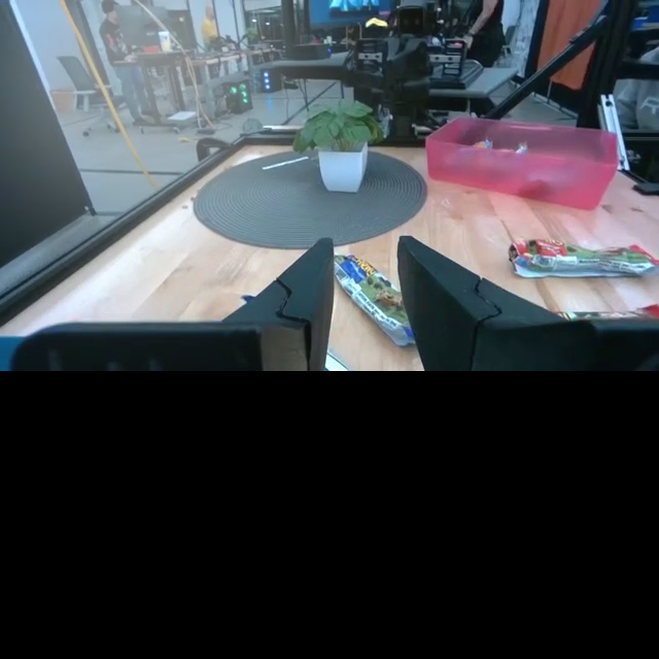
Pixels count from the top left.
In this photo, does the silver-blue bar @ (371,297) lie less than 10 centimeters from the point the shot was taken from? no
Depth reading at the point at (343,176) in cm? roughly 51.6 centimeters
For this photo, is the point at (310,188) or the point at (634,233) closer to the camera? the point at (634,233)
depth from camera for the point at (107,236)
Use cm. roughly 43.0 centimeters
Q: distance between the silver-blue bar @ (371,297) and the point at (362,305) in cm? roughly 1.1 centimeters
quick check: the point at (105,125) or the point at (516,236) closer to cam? the point at (516,236)
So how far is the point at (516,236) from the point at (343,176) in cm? roughly 24.8 centimeters
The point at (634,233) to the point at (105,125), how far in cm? roughly 468.9 centimeters
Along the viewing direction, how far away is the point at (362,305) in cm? roughly 30.2 centimeters
